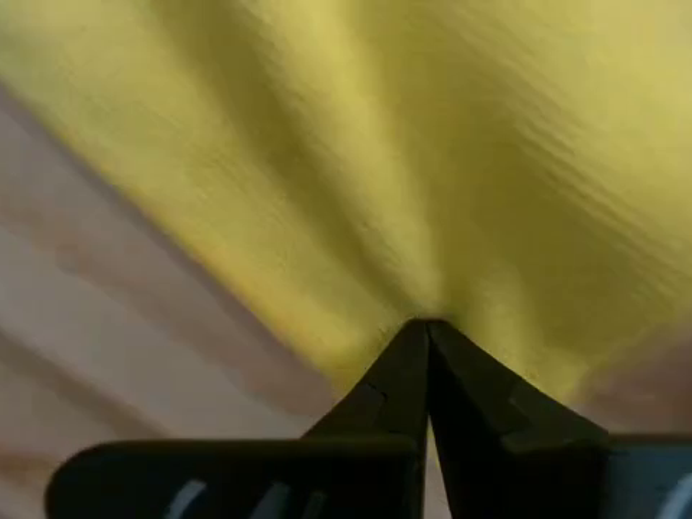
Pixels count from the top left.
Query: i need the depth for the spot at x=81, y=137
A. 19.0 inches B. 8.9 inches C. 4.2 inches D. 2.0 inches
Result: C
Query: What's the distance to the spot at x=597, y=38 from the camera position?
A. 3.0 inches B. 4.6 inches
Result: A
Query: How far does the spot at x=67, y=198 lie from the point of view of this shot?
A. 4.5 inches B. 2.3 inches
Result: A
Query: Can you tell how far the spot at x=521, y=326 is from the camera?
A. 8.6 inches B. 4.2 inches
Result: B
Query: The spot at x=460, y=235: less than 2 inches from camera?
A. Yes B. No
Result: B
